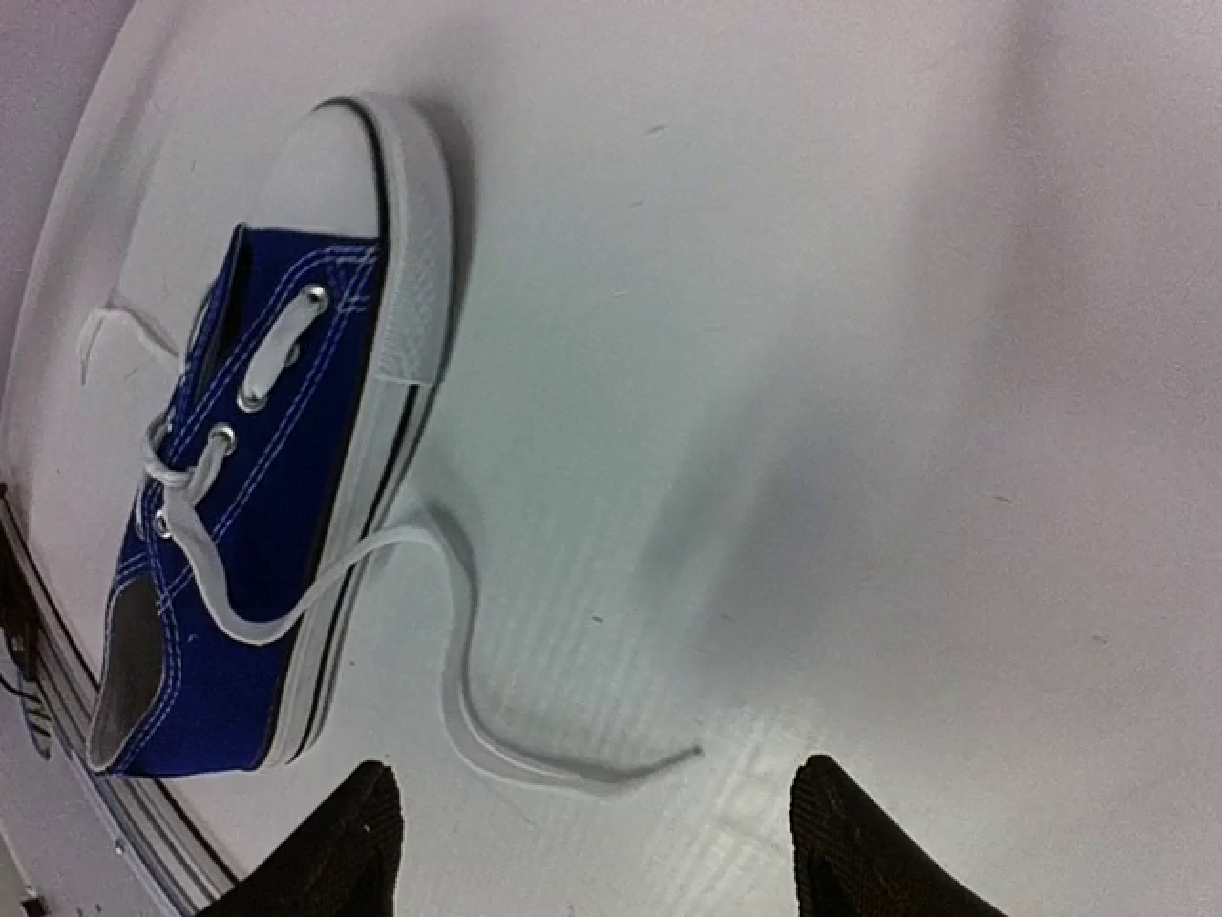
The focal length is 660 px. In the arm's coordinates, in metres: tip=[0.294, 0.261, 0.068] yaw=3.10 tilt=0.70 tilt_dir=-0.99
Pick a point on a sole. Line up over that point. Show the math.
Sole: at (417, 224)
Spot straight below the gripper: (729, 684)
Error right in the picture ≈ -0.081 m
Error up in the picture ≈ 0.128 m
Picture right, in the arm's axes = (cos(yaw), sin(yaw)) = (cos(3.10), sin(3.10)) = (-0.999, 0.042)
Picture up, in the arm's axes = (-sin(yaw), cos(yaw)) = (-0.042, -0.999)
Move = error right × picture right + error up × picture up = -0.081 × (-0.999, 0.042) + 0.128 × (-0.042, -0.999) = (0.076, -0.131) m
Target = tip + move = (0.294, 0.261) + (0.076, -0.131) = (0.370, 0.130) m
Distance to move = √(0.076² + (-0.131)²) = 0.151 m
Already lined up (within 0.02 m)? 0.151 ≥ 0.02, so no
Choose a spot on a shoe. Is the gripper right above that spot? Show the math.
Shoe: at (277, 447)
Spot straight below the gripper: (729, 684)
Error right in the picture ≈ -0.119 m
Error up in the picture ≈ 0.063 m
Picture right, in the arm's axes = (cos(yaw), sin(yaw)) = (cos(3.10), sin(3.10)) = (-0.999, 0.042)
Picture up, in the arm's axes = (-sin(yaw), cos(yaw)) = (-0.042, -0.999)
Move = error right × picture right + error up × picture up = -0.119 × (-0.999, 0.042) + 0.063 × (-0.042, -0.999) = (0.116, -0.068) m
Target = tip + move = (0.294, 0.261) + (0.116, -0.068) = (0.410, 0.193) m
Distance to move = √(0.116² + (-0.068)²) = 0.134 m
Lined up (within 0.02 m)? 0.134 ≥ 0.02, so no
